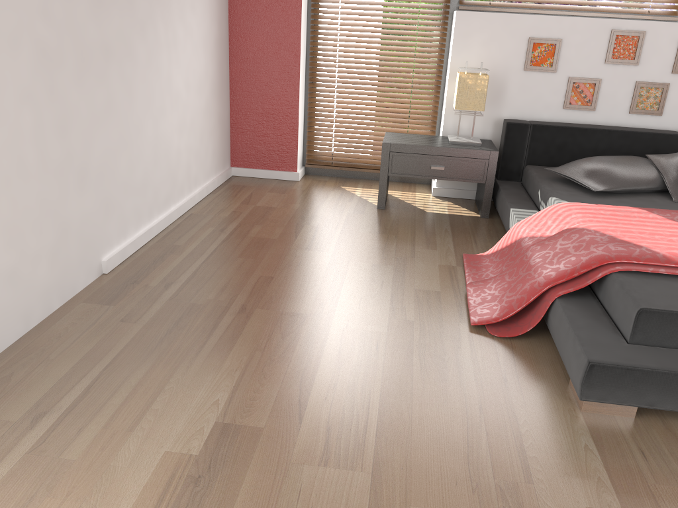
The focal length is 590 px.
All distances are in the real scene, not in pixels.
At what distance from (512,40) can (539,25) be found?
0.18 metres

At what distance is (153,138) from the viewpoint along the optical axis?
9.77 ft

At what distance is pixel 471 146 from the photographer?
11.9ft

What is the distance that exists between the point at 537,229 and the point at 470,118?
1.42m

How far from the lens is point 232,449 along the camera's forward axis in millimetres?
1578

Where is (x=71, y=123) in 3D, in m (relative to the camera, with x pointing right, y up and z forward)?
(-1.02, 0.50, 2.24)

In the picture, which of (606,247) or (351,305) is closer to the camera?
(606,247)

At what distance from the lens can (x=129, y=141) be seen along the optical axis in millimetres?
2721

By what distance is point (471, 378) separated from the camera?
1.97 m

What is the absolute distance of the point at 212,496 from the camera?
142cm

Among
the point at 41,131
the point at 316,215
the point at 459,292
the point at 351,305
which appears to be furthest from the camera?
the point at 316,215

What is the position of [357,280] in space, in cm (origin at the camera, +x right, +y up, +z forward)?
(9, -12, 267)

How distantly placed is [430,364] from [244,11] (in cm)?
292

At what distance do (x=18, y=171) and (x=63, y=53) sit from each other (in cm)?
50

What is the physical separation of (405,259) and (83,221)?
149 cm

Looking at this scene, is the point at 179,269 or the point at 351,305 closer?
the point at 351,305

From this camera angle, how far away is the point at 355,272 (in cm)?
275

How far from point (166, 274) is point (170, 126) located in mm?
965

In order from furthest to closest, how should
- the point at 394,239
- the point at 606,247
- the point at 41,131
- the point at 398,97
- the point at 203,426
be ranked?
1. the point at 398,97
2. the point at 394,239
3. the point at 606,247
4. the point at 41,131
5. the point at 203,426

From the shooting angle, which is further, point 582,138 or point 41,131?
point 582,138

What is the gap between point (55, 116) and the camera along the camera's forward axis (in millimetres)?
2138

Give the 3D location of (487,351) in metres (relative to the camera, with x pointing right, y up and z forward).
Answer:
(0.54, -0.36, 2.14)

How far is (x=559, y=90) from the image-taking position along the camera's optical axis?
3766 mm
